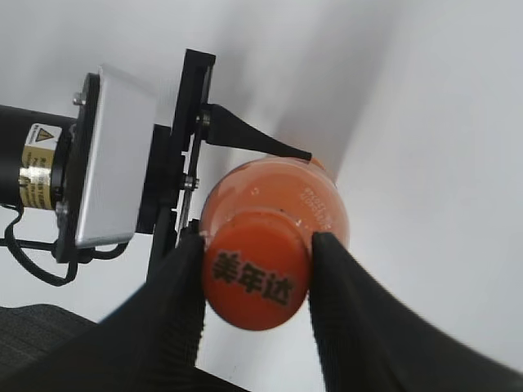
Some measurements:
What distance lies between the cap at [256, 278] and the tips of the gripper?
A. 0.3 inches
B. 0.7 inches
B
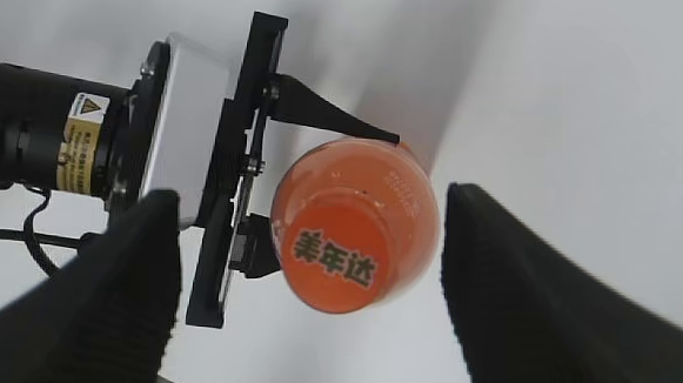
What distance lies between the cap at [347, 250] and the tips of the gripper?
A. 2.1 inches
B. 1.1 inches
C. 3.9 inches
B
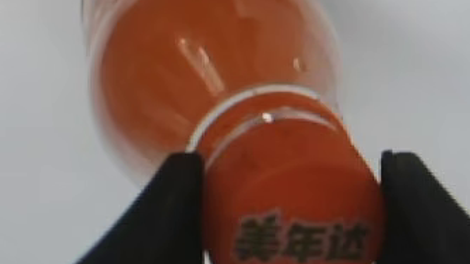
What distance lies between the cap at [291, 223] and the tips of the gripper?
0.7 inches
